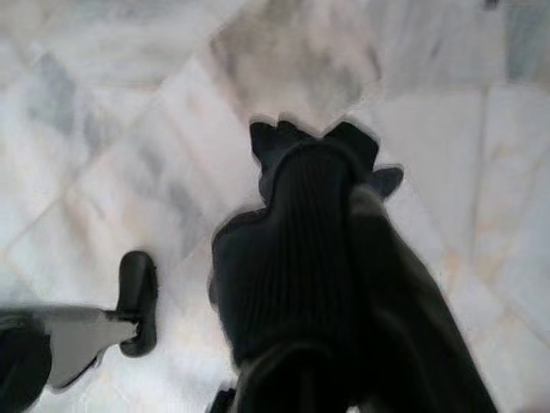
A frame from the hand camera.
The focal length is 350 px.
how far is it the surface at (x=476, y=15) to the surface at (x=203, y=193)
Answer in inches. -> 24.9 in
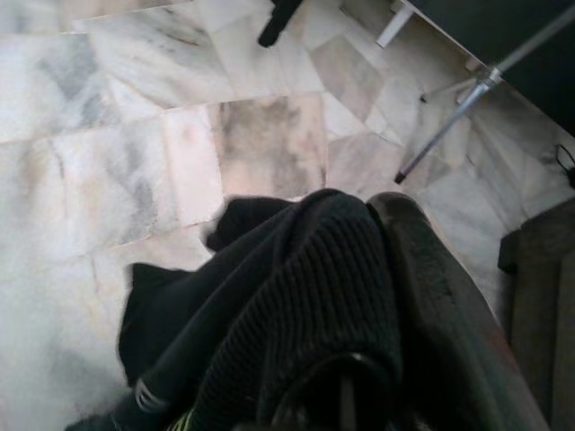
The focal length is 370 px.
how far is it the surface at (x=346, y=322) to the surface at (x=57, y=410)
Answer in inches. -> 29.2 in
